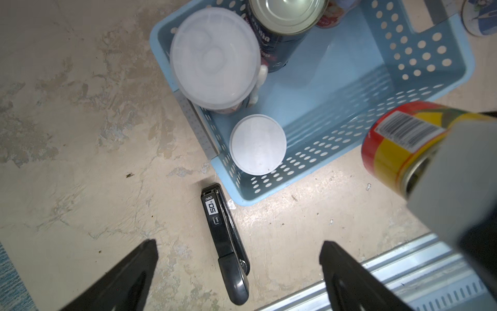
Q: How far is it from the fingertips to the light blue basket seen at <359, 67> (cm)?
A: About 29.8 centimetres.
Q: Distance the end effector must still advance to draw level with the white-lidded can seen at <257, 138> (cm)?
A: Approx. 11.9 centimetres.
Q: How far left or right should I steer the arm to line up with the white-lidded can seen at <257, 138> (cm)?
A: Roughly 1.9 centimetres right.
Q: Which direction along the image's vertical axis must the gripper shift to point at the white-lidded can seen at <257, 138>?
A: Head up to aim at the white-lidded can seen at <257, 138>.
